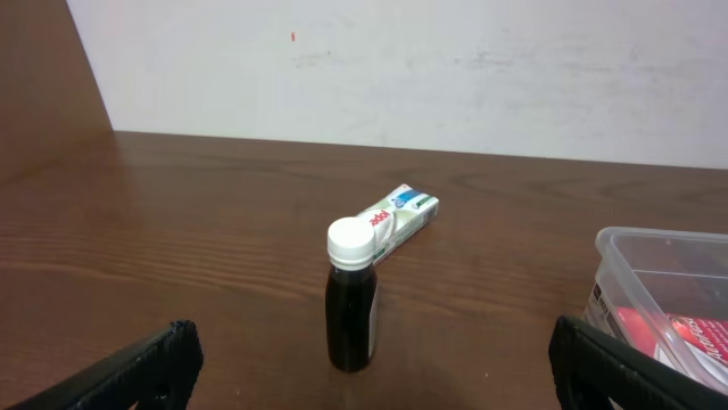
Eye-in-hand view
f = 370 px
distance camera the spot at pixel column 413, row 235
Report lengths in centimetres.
41.2 centimetres
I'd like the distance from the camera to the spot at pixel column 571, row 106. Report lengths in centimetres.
54.7 centimetres
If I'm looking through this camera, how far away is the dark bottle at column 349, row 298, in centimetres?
23.8 centimetres
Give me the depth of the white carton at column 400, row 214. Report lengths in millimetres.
401 millimetres
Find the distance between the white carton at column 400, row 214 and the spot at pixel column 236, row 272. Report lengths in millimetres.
178 millimetres
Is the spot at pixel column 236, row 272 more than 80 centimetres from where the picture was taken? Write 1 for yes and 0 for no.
0
